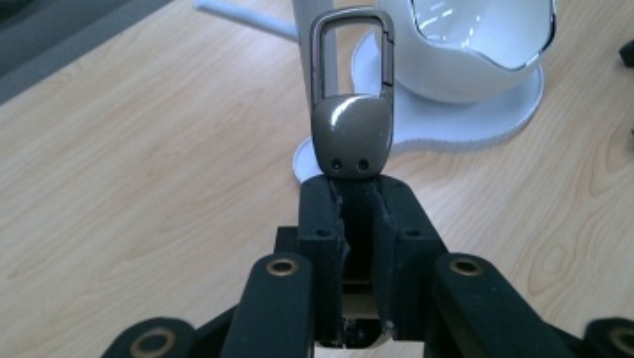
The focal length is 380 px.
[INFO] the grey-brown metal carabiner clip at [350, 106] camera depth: 10.3 centimeters
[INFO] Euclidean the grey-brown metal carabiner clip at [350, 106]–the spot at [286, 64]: 29.8 centimeters
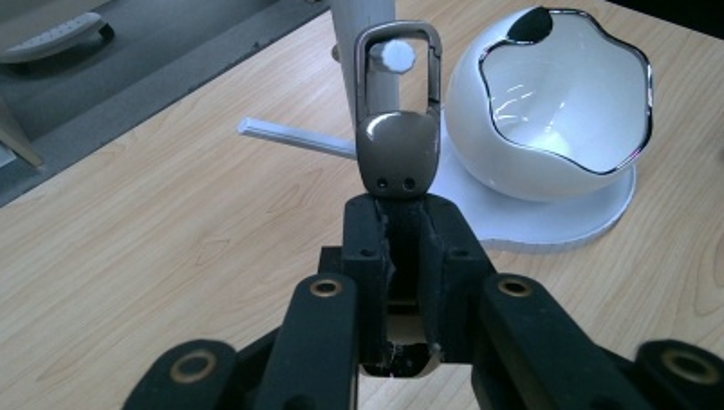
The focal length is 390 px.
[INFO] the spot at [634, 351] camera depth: 24.6 centimeters
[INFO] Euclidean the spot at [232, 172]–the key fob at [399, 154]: 28.1 centimeters
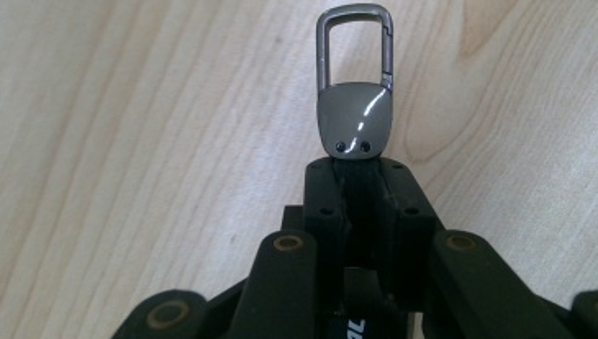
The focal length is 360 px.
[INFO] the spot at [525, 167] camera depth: 12.6 centimeters
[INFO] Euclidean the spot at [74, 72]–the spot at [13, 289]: 9.9 centimeters
